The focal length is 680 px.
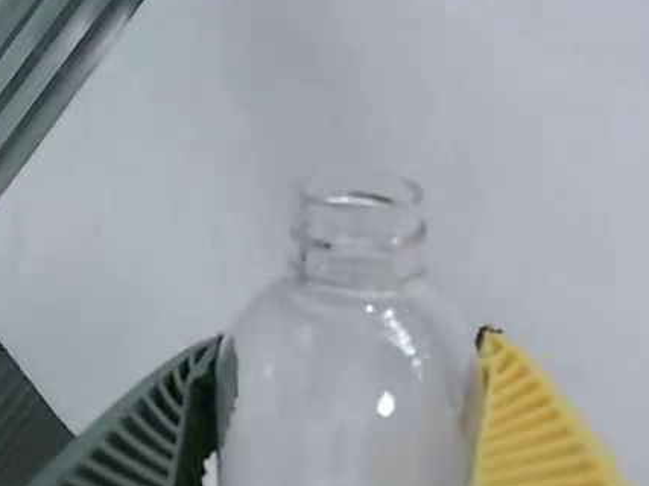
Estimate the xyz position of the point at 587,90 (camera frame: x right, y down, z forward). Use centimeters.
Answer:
(10.9, -6.3, 29.0)

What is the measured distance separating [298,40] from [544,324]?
0.177 metres

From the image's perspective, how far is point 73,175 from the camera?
0.370 m

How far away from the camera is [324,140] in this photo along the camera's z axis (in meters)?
0.325

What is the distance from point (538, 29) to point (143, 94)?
0.652 feet

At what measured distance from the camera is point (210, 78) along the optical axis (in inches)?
13.82

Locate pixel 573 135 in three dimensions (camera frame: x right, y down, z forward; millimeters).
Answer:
(103, -44, 289)

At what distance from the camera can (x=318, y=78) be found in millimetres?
331

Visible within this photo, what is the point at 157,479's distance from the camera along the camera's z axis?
9.2 centimetres

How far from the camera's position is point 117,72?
0.371m

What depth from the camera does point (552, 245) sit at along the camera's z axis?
0.285 metres

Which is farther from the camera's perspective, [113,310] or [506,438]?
[113,310]

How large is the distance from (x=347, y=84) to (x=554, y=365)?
156 millimetres

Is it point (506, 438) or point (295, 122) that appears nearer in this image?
point (506, 438)

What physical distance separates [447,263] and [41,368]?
0.715 feet

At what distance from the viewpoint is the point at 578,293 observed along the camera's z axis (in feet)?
0.914

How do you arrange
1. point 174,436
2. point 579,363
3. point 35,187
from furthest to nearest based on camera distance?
point 35,187 > point 579,363 > point 174,436

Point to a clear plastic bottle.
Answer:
(345, 482)
